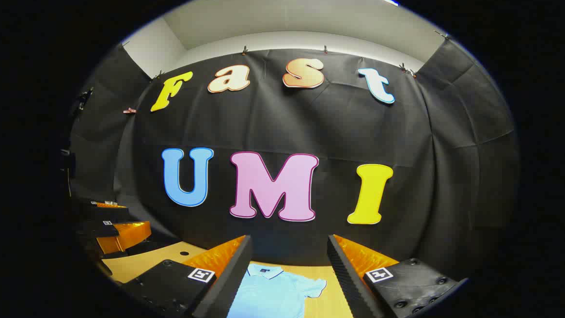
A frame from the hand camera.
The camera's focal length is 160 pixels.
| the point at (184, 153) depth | 60 cm |
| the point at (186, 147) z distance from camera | 60 cm |
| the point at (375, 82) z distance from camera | 54 cm |
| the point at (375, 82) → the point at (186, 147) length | 92 cm |
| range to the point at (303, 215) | 54 cm |
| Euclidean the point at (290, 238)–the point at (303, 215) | 13 cm |
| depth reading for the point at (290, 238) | 55 cm |
